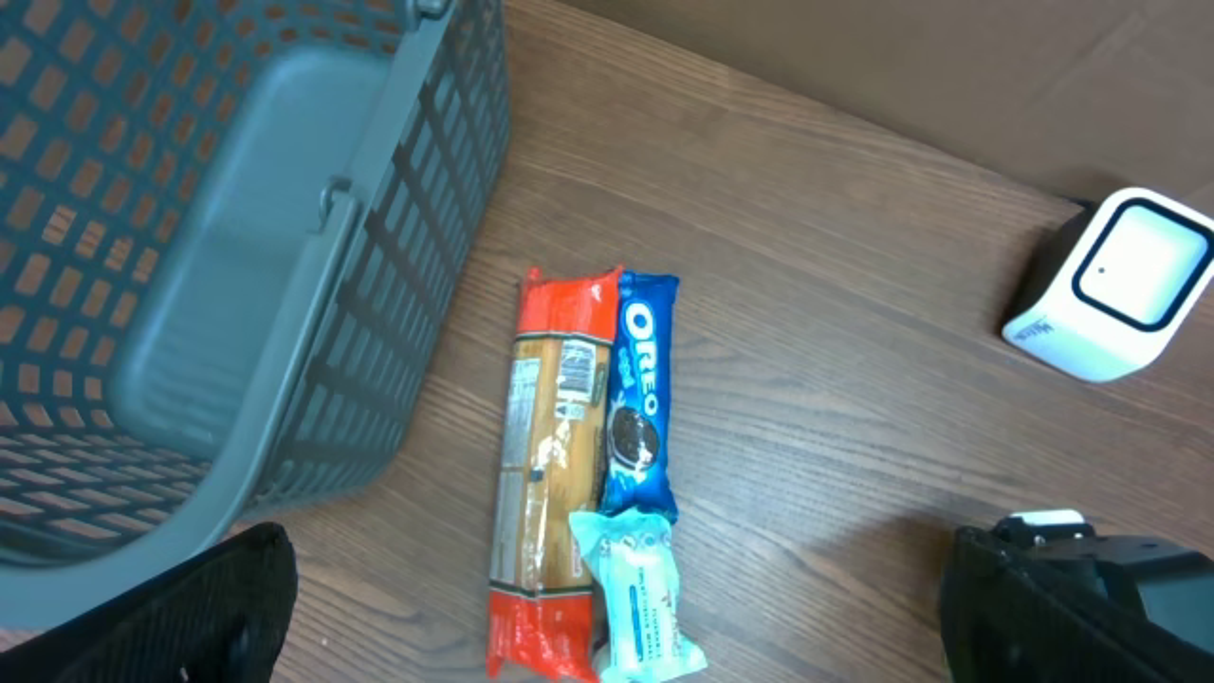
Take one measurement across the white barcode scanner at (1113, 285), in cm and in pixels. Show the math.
Physical span ≈ 14.1 cm
Edge pixels: (1070, 373), (1158, 196)
Span in pixels = √((1158 − 1070)² + (373 − 196)²) = 198 px
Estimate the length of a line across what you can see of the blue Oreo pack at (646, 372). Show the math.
Physical span ≈ 17.7 cm
Edge pixels: (638, 507), (652, 276)
Span in pixels = √((652 − 638)² + (507 − 276)²) = 231 px
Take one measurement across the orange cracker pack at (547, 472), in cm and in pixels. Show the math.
Physical span ≈ 7.1 cm
Edge pixels: (501, 470), (600, 475)
Span in pixels = √((600 − 501)² + (475 − 470)²) = 99 px
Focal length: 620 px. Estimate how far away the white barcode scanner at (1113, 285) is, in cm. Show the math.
Distance = focal length × physical span ÷ span in pixels = 620 × 14.1 ÷ 198 = 44.2 cm
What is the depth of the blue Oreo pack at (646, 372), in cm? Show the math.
Distance = focal length × physical span ÷ span in pixels = 620 × 17.7 ÷ 231 = 47.5 cm
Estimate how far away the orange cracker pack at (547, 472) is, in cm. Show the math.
Distance = focal length × physical span ÷ span in pixels = 620 × 7.1 ÷ 99 = 44.5 cm
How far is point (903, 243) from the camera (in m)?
0.53
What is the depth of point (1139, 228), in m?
0.45
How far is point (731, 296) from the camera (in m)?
0.52
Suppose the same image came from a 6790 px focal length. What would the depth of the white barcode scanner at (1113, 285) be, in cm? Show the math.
Distance = focal length × physical span ÷ span in pixels = 6790 × 14.1 ÷ 198 = 483.5 cm
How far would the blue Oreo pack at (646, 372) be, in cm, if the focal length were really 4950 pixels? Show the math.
Distance = focal length × physical span ÷ span in pixels = 4950 × 17.7 ÷ 231 = 379.3 cm
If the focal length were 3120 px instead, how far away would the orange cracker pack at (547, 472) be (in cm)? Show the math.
Distance = focal length × physical span ÷ span in pixels = 3120 × 7.1 ÷ 99 = 223.8 cm
